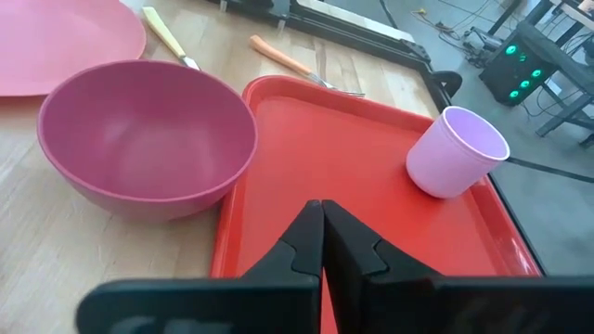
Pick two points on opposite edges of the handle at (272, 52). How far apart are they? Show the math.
Real size ≈ 10.8 cm
Edges: (250, 38), (307, 74)
Size in pixels = √((307 − 250)² + (74 − 38)²) = 67 px
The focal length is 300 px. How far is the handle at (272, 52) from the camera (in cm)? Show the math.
Distance from the camera = focal length × real size ÷ size in pixels = 300 × 10.8 ÷ 67 = 48.4 cm
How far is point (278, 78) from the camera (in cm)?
41.1
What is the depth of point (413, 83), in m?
0.600
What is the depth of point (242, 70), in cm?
43.5
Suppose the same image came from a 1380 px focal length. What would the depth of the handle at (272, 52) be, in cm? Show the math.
Distance from the camera = focal length × real size ÷ size in pixels = 1380 × 10.8 ÷ 67 = 222.4 cm
